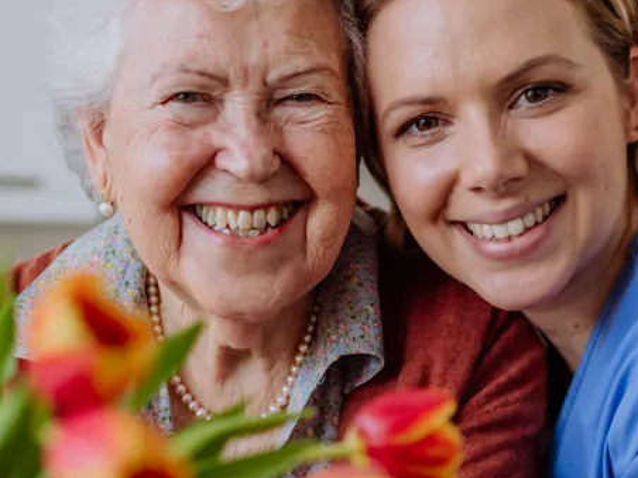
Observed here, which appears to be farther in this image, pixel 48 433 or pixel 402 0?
pixel 402 0

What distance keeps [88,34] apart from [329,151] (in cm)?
22

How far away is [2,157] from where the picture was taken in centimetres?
233

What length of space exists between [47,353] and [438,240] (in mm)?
632

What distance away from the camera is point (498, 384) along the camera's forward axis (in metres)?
1.05

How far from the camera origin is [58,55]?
112cm

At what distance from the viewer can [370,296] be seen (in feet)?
3.60

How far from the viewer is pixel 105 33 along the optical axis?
108 cm

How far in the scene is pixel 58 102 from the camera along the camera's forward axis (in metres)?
1.15

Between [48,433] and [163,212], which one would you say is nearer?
[48,433]

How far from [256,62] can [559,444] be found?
0.38 m

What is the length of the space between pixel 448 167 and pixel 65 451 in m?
0.63

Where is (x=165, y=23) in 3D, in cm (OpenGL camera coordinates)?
(-11, 16, -103)

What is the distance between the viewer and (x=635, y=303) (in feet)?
3.27

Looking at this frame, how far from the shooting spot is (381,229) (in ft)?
4.11

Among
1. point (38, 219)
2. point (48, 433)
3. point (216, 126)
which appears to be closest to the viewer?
point (48, 433)

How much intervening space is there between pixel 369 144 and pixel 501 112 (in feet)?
0.46

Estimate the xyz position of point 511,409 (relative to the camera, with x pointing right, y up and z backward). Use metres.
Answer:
(0.15, -0.14, -1.04)

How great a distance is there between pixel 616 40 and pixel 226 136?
333 millimetres

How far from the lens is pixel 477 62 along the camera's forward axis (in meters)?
1.01

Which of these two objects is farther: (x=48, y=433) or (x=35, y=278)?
(x=35, y=278)

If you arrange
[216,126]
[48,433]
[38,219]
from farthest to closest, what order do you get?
[38,219]
[216,126]
[48,433]

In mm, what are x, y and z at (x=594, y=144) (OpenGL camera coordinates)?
(218, 75, -1039)
